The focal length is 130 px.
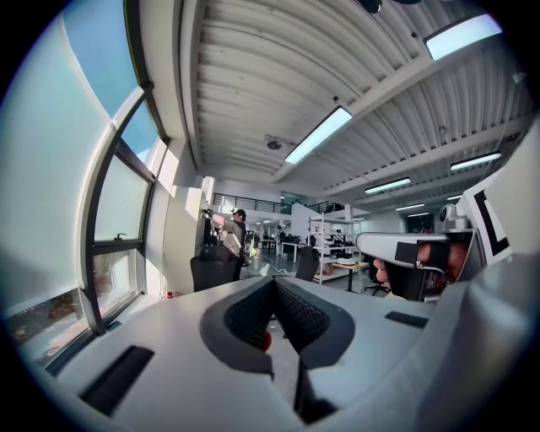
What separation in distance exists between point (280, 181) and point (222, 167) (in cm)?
150.4

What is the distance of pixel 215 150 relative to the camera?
7.379ft

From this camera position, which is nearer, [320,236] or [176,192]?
[176,192]

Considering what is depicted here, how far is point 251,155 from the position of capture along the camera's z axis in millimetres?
2447

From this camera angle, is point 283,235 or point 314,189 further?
point 283,235

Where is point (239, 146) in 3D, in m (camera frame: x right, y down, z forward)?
(-0.587, -1.264, 2.152)

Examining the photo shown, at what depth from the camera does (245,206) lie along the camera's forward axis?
4741 millimetres

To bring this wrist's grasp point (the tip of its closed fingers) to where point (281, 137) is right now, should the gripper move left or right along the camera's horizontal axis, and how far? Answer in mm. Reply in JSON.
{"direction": "right", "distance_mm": 159}

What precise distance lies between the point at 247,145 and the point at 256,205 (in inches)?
110.20

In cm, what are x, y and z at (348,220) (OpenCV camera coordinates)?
(249.2, 18.1, 379.4)

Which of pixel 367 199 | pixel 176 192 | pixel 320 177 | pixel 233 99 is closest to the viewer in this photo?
pixel 233 99

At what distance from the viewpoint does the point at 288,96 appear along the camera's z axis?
3.835ft

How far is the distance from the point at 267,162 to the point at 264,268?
2883mm

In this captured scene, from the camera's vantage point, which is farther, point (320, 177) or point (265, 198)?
point (265, 198)

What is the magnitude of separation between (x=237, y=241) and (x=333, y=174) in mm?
2721

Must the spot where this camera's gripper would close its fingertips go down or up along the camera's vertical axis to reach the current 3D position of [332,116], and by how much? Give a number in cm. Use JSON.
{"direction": "up", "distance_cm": 106.5}

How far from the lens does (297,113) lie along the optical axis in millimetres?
1404

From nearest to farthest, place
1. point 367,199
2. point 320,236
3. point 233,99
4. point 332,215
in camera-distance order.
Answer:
point 233,99 → point 320,236 → point 367,199 → point 332,215

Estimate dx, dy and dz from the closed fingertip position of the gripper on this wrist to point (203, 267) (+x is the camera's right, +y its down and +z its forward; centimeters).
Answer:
(-74.7, 52.8, 114.4)

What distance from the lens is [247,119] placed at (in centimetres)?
153.8

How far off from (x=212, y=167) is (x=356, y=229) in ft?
16.822

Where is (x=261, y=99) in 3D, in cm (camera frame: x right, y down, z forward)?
(-12.0, -138.5, 123.0)

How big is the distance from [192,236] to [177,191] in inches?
24.47

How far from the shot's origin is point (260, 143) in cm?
207.9

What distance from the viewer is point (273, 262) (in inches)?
167.16

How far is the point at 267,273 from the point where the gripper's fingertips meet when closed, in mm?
3438

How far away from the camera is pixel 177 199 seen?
1.431 meters
